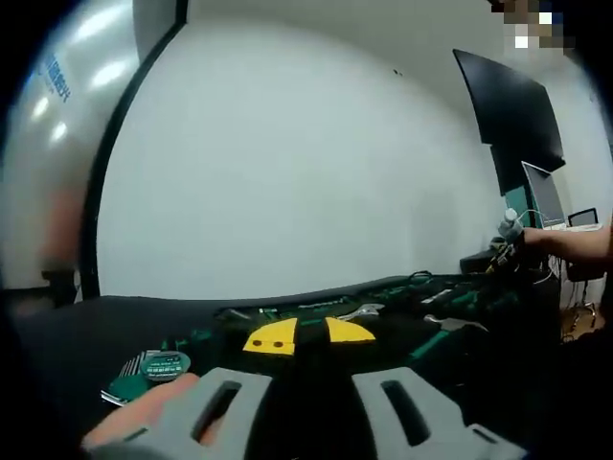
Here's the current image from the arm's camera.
Find the depth of the spot at pixel (x=447, y=88). Report lengths in millimetres.
=> 1414mm
Find the depth of the metal wrench at (x=359, y=312). Report lengths in millimetres.
=> 287mm
Find the depth of the toolbox at (x=436, y=306). Report lengths in millimetres.
=> 257mm
